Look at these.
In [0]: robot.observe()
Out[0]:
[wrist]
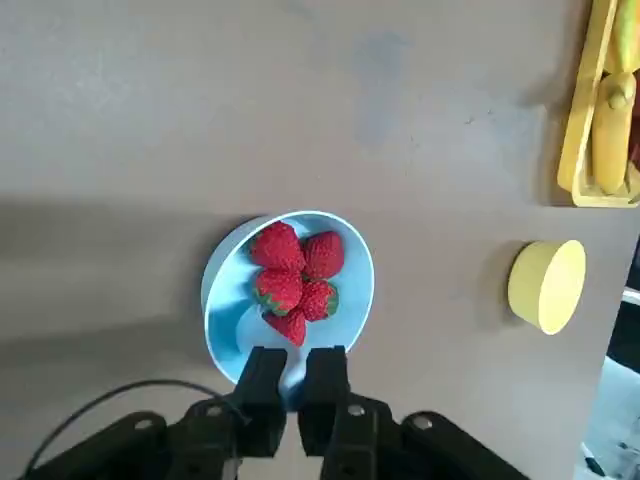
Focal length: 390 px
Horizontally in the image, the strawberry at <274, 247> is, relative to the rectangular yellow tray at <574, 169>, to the left.
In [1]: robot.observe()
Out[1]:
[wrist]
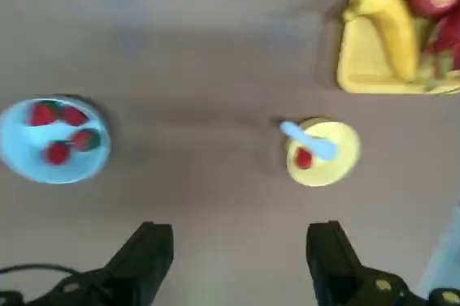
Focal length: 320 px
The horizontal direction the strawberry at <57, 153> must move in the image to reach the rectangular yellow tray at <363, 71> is right.
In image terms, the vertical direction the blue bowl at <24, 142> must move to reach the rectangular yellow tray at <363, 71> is up.
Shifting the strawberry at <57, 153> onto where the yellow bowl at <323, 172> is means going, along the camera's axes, 37 centimeters to the right, 4 centimeters down and 13 centimeters forward.
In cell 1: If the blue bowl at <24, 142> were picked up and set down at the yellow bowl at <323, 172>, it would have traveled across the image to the right.
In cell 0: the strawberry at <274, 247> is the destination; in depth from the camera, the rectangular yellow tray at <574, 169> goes closer
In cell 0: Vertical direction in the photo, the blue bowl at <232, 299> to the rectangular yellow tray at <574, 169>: up.
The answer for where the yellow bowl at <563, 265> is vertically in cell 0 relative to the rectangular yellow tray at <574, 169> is down.
